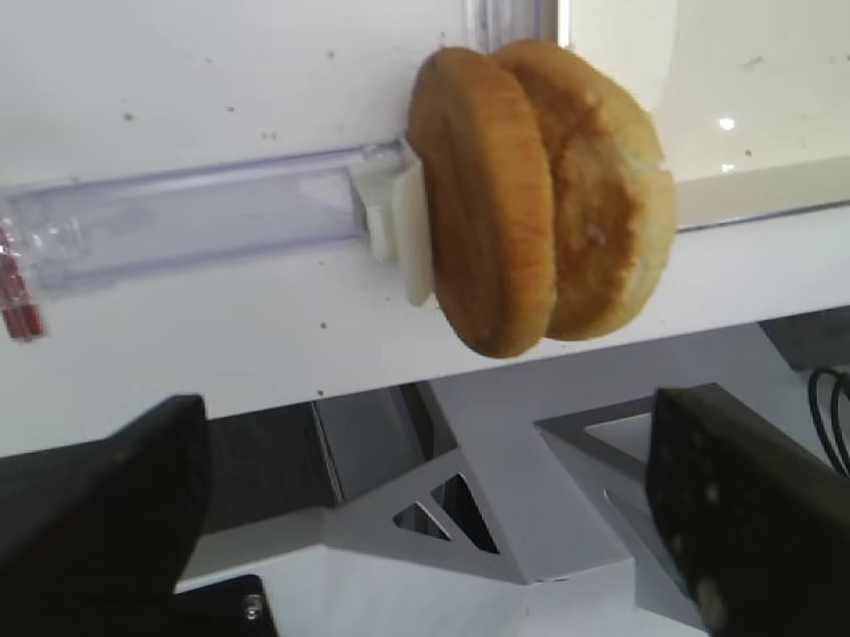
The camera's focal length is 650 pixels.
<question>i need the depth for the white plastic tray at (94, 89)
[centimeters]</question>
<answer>20.0</answer>
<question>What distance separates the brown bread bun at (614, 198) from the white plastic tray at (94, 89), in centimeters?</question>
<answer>15.7</answer>
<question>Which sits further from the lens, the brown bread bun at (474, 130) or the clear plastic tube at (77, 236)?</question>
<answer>clear plastic tube</answer>
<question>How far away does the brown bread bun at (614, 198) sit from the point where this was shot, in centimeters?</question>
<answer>16.0</answer>
